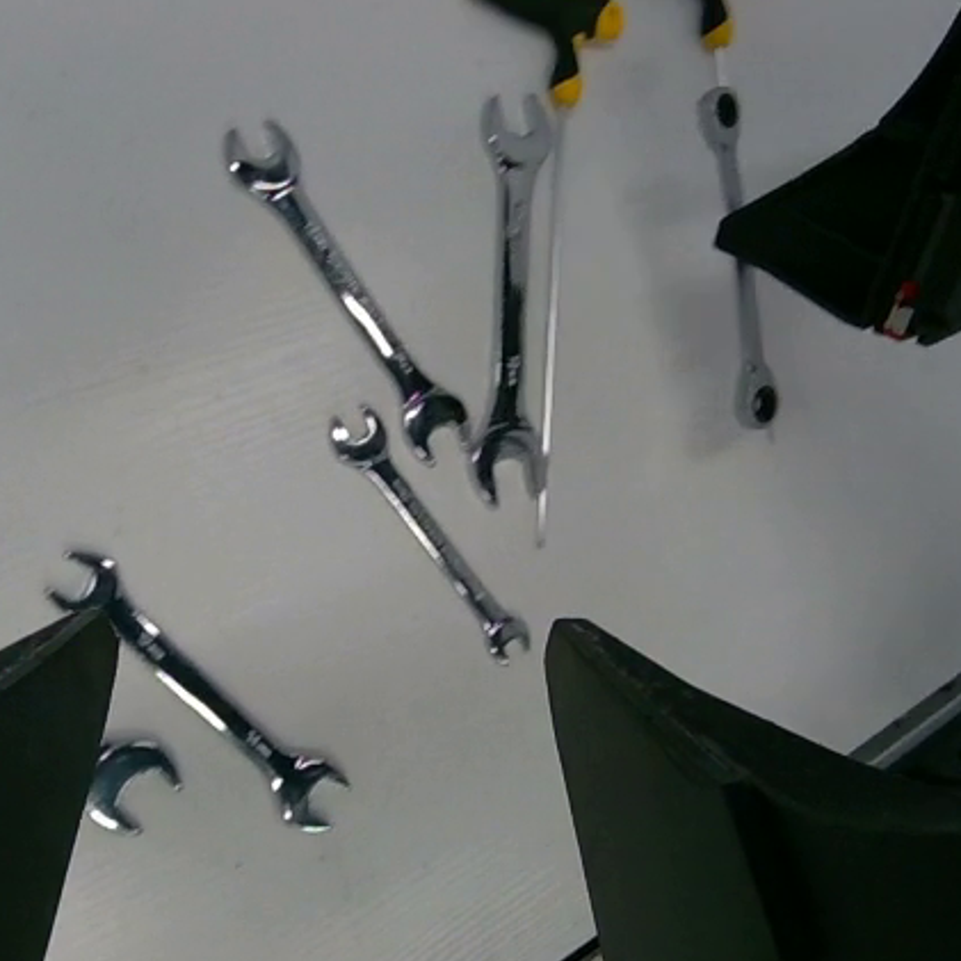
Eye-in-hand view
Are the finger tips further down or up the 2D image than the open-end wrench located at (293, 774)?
up
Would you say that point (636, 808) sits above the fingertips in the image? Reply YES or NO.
NO
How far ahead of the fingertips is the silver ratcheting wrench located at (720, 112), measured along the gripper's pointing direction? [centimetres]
36.3 cm
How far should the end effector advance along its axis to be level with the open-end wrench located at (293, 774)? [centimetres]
6.9 cm
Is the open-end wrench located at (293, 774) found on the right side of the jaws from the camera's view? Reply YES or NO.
NO
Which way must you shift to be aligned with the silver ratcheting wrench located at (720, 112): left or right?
right
